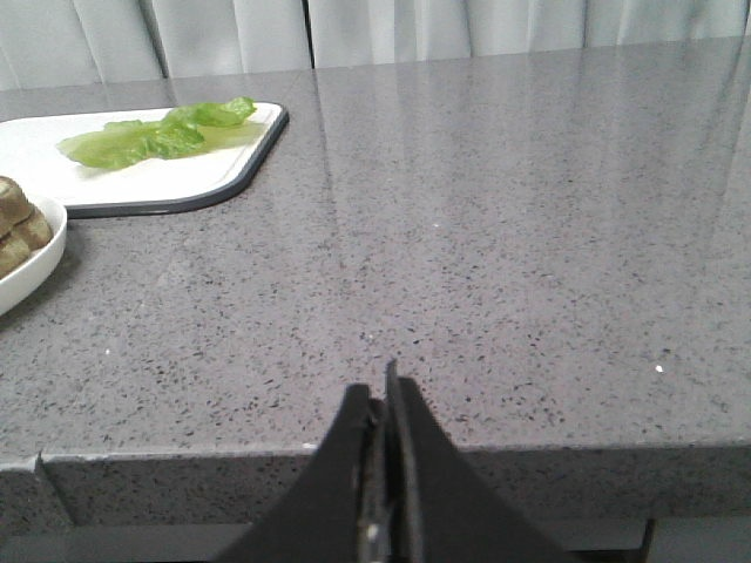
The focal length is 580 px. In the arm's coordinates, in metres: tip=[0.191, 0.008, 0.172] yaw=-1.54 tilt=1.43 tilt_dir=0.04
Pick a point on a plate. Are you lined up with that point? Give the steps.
Plate: pixel (17, 286)
Going straight down, the gripper lands: below the picture
Error right in the picture ≈ -0.183 m
Error up in the picture ≈ 0.159 m
Picture right, in the arm's axes = (cos(yaw), sin(yaw)) = (cos(-1.54), sin(-1.54)) = (0.031, -1.000)
Picture up, in the arm's axes = (-sin(yaw), cos(yaw)) = (1.000, 0.031)
Move = error right · picture right + error up · picture up = -0.183 · (0.031, -1.000) + 0.159 · (1.000, 0.031) = (0.153, 0.188) m
New position = tip + move = (0.191, 0.008) + (0.153, 0.188) = (0.344, 0.196) m
Distance to move = √(0.153² + 0.188²) = 0.242 m
Lined up (within 0.02 m)? 0.242 ≥ 0.02, so no
